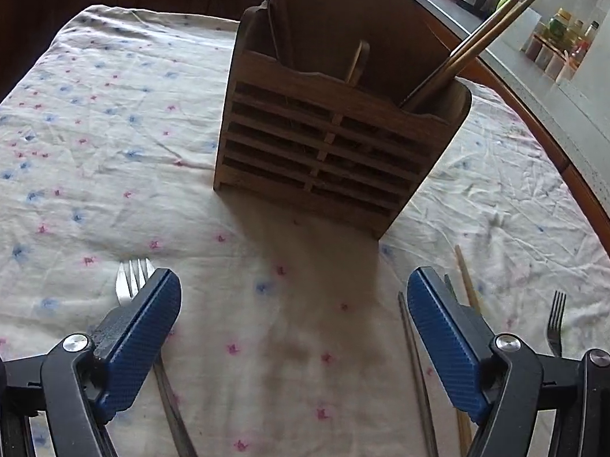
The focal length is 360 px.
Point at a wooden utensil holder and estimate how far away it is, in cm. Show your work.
Position in the image: (280, 112)
Edges: (226, 92), (430, 170)
Span in the image = sqrt((430 - 226)**2 + (170 - 92)**2) = 218 px
True span ~ 14.3 cm
Depth = focal length * true span / span in the image = 360 * 14.3 / 218 = 23.6 cm
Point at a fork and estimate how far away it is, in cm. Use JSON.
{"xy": [553, 331], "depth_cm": 24.8}
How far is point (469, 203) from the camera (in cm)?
34.9
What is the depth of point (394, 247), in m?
0.28
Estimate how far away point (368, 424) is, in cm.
16.9
